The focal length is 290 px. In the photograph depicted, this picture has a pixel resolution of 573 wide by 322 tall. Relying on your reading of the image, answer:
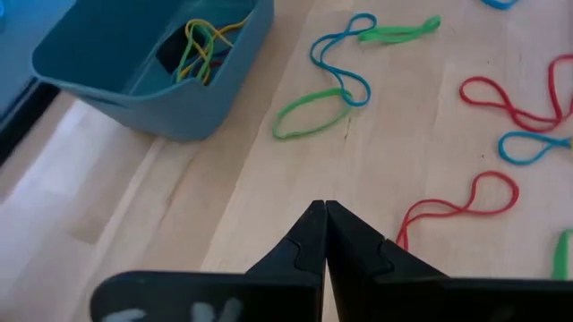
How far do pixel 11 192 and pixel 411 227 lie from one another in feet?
1.151

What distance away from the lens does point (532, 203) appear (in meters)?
0.196

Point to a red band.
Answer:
[457,207]

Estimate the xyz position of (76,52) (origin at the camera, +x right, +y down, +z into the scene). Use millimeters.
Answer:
(-181, -95, 244)

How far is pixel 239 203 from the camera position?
228mm

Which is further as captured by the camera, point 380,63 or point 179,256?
point 380,63

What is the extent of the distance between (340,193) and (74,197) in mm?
232

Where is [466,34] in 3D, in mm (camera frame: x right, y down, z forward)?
(168, -123, 272)

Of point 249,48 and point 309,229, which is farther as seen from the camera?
point 249,48

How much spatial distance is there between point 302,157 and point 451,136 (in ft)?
0.391

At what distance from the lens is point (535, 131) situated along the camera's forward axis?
0.715 feet

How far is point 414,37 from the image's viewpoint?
0.278 m

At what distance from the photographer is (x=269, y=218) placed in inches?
8.62

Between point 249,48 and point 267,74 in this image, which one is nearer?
point 249,48

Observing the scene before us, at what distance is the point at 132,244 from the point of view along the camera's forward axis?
0.227 m

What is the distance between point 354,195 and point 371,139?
0.050 meters

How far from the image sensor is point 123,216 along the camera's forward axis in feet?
0.784

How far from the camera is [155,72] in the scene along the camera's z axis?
30.1cm
